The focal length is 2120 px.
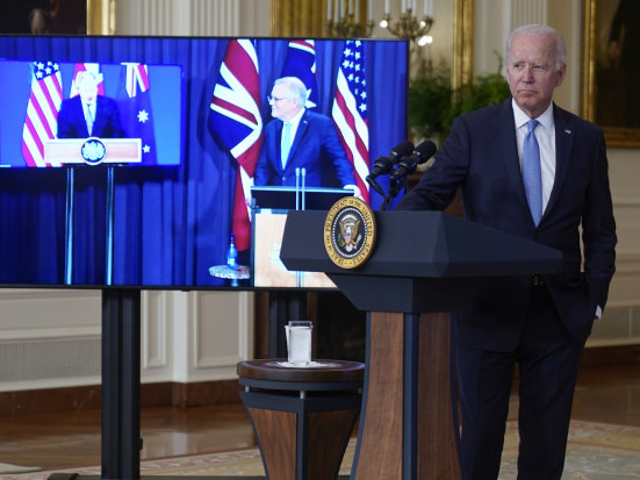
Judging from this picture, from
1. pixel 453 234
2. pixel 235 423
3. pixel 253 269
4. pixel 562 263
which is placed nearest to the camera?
pixel 453 234

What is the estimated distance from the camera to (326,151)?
7750 millimetres

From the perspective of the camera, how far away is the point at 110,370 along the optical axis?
319 inches

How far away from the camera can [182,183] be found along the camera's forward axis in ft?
25.6

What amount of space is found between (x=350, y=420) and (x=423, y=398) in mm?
1991

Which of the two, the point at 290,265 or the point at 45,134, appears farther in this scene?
the point at 45,134

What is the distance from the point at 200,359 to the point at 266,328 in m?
0.60

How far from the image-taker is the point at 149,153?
776 centimetres

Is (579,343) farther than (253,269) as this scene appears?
No

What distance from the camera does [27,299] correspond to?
12311 millimetres

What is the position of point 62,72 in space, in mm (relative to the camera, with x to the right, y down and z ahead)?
(-945, -613, 7772)

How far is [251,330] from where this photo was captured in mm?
13541

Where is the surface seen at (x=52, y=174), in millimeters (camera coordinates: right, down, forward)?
(-986, -240, 7824)

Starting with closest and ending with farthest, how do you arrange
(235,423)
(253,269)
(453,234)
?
1. (453,234)
2. (253,269)
3. (235,423)

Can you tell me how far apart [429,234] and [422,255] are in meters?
0.05

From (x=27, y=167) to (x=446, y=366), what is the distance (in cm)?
291

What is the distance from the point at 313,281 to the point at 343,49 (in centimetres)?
85

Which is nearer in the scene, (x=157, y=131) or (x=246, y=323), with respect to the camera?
(x=157, y=131)

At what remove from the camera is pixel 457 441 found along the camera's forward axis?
5.37 meters

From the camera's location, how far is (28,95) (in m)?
7.80

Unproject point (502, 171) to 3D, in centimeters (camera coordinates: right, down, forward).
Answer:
(52, -20, 607)

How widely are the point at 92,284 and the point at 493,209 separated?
219 centimetres

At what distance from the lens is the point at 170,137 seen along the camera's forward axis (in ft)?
25.4
